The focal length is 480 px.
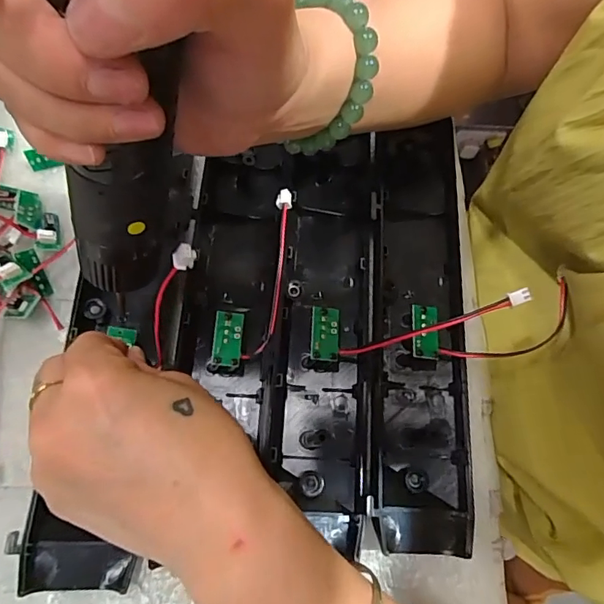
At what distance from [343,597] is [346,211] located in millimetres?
210

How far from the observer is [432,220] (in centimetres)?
30.5

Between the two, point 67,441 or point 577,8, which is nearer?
point 67,441

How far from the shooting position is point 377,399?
27.2 centimetres

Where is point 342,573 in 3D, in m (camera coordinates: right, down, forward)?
(0.015, 0.103, 0.181)

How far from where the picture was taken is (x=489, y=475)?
264 mm

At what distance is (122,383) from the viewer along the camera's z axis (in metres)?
0.17

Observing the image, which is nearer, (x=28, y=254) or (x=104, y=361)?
(x=104, y=361)

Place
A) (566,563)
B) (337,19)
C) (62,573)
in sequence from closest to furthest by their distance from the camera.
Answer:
(337,19), (62,573), (566,563)

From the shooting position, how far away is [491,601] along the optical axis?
24.1 centimetres

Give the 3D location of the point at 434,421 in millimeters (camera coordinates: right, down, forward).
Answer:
(73, 67, 266)

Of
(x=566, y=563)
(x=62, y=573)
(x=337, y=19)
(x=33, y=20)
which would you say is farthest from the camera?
(x=566, y=563)

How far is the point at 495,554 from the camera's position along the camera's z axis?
0.823 feet

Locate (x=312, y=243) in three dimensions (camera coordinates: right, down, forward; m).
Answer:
(0.007, -0.036, 0.297)

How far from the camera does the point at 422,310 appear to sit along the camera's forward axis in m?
0.27

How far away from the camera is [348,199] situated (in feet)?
1.00

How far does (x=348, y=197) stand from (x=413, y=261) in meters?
0.06

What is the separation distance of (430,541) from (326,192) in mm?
207

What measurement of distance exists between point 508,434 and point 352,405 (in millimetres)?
92

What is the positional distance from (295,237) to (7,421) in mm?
193

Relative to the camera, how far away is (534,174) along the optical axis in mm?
227
